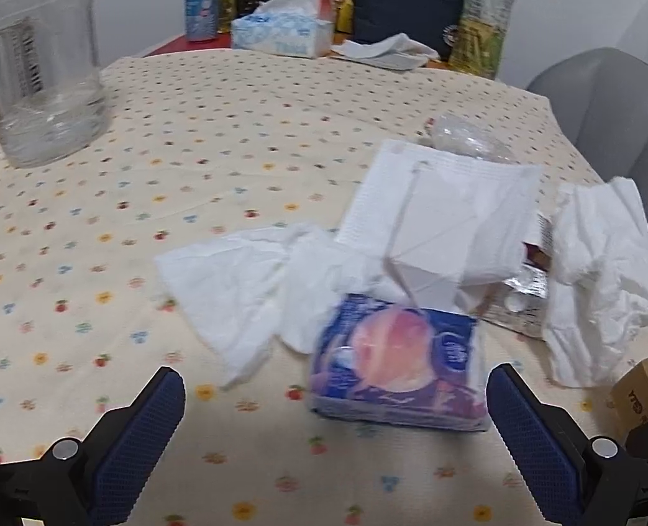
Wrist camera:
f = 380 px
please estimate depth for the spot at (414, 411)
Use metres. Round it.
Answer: 0.13 metres.
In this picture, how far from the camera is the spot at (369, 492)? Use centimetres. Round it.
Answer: 12 centimetres.
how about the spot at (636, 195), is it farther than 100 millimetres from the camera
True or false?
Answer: True.
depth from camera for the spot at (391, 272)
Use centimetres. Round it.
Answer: 18 centimetres.
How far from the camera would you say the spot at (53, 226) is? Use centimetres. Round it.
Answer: 21 centimetres.
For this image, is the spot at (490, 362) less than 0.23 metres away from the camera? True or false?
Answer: True.
